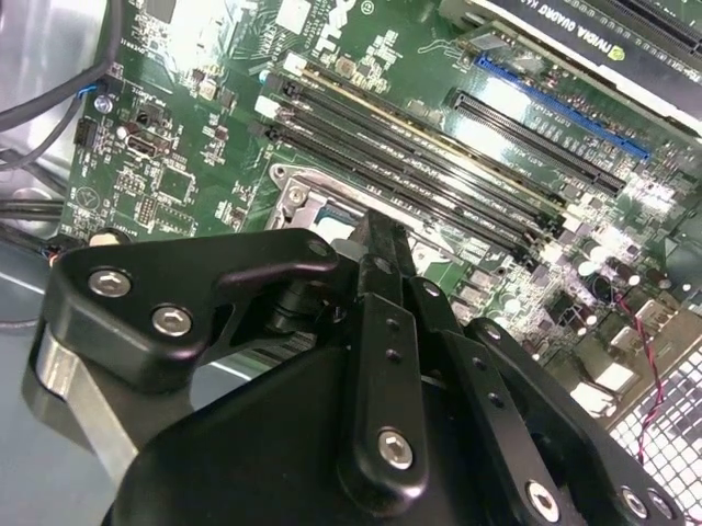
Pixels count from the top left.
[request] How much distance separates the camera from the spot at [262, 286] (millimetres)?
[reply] Close to 100 millimetres.
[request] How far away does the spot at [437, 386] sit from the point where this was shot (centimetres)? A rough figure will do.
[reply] Roughly 9 centimetres.
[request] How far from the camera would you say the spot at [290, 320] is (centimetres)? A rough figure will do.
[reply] Looks like 11 centimetres.
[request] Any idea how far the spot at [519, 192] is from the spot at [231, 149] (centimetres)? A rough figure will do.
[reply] It comes to 14 centimetres.
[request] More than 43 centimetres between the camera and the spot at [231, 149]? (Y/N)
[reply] N
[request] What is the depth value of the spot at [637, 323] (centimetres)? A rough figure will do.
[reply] About 21 centimetres from the camera.
